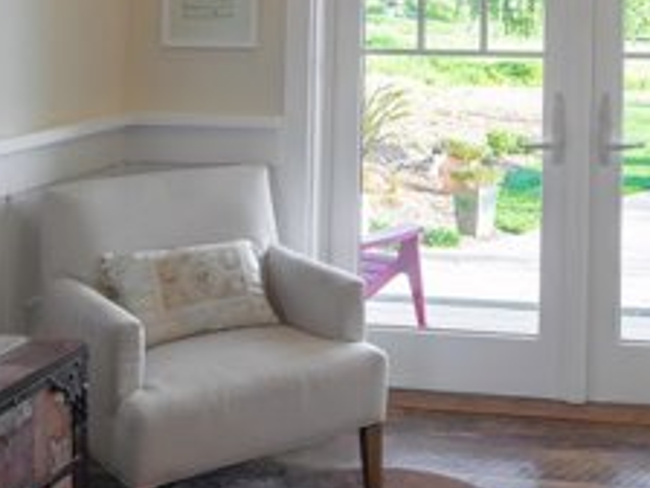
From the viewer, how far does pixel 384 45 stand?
3849 millimetres

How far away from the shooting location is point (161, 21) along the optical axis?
12.8 ft

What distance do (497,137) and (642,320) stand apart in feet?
2.43

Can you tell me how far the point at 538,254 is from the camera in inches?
148

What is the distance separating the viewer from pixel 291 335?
320 cm

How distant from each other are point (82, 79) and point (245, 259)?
84 centimetres

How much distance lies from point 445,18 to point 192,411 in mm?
1615

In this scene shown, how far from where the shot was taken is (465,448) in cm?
348

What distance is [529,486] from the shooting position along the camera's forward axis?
3196mm

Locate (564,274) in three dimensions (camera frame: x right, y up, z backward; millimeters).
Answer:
(763, -97, -3733)

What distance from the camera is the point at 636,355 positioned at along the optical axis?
12.2 ft

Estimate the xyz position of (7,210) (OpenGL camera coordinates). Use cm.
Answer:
(-83, 10, -335)

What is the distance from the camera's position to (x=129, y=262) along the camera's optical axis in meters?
3.17

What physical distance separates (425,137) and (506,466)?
3.60 feet

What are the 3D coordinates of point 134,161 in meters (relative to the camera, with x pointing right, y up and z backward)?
(-0.60, 0.28, -3.99)

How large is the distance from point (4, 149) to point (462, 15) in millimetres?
1428

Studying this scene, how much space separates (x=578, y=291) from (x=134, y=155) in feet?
4.91

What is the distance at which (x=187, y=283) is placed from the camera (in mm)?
3218
